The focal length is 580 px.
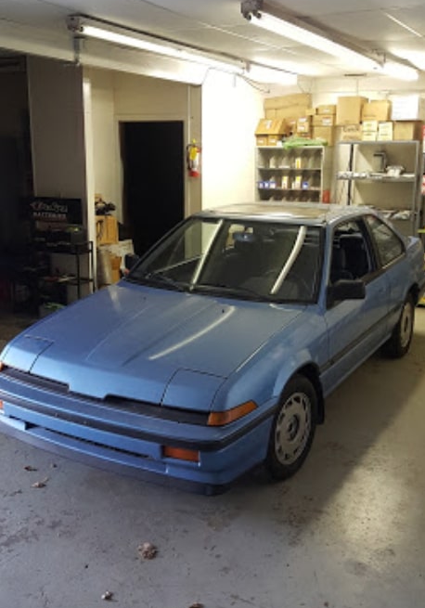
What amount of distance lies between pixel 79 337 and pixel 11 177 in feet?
5.21

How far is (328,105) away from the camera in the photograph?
6.01 m

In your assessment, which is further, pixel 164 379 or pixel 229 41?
pixel 229 41

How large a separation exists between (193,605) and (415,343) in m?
3.13

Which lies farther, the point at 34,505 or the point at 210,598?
the point at 34,505

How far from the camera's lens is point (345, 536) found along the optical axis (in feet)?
7.03

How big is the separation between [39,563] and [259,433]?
34.4 inches

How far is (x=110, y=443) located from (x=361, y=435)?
145 cm

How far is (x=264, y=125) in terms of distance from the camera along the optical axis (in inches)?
241

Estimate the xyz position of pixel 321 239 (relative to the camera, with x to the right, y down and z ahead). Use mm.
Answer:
(547, -325, 2893)

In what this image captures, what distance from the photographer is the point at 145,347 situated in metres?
2.26

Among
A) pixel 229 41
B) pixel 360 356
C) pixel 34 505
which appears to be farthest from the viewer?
pixel 229 41

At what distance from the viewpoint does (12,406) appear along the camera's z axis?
2140mm

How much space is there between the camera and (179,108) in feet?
11.3

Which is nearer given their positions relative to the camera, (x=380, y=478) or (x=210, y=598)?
(x=210, y=598)

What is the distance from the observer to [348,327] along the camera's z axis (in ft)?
9.44

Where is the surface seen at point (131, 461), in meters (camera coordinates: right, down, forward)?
(-0.29, 0.57, 2.05)

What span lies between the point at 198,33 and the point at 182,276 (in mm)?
2057

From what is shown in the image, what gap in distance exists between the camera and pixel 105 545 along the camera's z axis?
203 cm

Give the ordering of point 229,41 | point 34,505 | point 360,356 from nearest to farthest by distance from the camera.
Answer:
point 34,505 → point 360,356 → point 229,41

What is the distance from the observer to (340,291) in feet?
8.83

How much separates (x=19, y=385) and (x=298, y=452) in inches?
48.1

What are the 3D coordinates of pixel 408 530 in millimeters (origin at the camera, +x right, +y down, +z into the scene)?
(753, 868, 2178)
